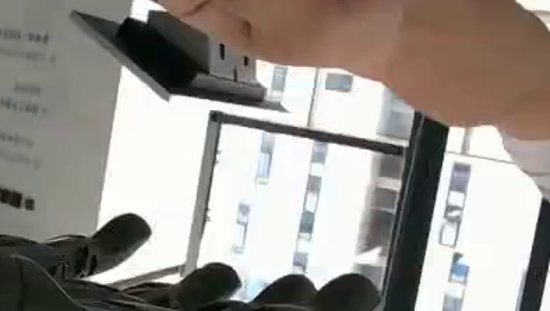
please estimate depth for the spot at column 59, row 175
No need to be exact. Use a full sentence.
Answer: In camera coordinates, the spot at column 59, row 175 has a depth of 3.2 m.
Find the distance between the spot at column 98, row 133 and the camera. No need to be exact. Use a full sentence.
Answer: The depth of the spot at column 98, row 133 is 3.1 m.
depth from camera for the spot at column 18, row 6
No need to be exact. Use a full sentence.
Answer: The camera depth at the spot at column 18, row 6 is 3.4 m.
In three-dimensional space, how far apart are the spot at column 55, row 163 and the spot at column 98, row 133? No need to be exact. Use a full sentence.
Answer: The straight-line distance between the spot at column 55, row 163 and the spot at column 98, row 133 is 0.3 m.
